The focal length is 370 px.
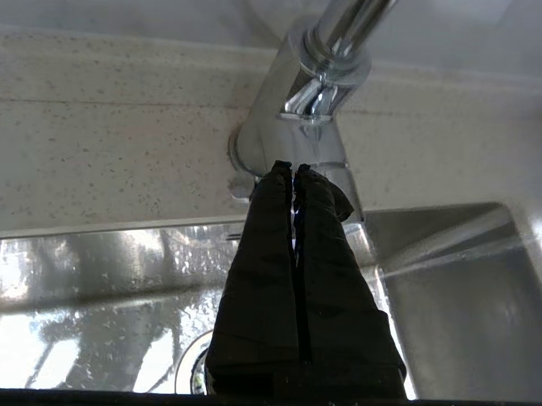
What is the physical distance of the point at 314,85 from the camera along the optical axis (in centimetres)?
19.7

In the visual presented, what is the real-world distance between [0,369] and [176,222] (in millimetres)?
255

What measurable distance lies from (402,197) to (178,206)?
0.179 metres

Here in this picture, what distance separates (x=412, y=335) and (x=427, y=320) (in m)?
0.033

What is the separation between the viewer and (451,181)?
0.328 m

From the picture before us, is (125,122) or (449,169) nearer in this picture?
(125,122)

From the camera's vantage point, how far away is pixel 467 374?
415mm

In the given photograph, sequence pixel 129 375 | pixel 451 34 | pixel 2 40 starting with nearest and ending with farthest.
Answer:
pixel 2 40 → pixel 451 34 → pixel 129 375

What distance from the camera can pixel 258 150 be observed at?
0.242 metres

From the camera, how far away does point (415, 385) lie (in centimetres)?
47.6

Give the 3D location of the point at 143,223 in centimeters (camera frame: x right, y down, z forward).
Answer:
(-8.3, 1.3, 23.6)

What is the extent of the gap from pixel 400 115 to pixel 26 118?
0.920 ft

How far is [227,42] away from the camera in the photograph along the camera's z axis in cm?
24.9

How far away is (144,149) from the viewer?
248 mm

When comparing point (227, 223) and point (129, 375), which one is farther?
point (129, 375)

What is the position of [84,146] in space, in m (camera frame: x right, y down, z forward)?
(-0.121, -0.037, 0.235)

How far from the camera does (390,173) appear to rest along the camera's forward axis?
30.8cm

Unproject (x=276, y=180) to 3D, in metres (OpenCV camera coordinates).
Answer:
(0.002, -0.008, 0.130)

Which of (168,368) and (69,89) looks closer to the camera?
(69,89)

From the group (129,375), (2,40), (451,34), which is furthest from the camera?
(129,375)

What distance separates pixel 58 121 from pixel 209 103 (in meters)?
0.102

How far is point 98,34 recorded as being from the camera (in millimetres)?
225

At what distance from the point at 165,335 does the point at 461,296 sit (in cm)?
32.8
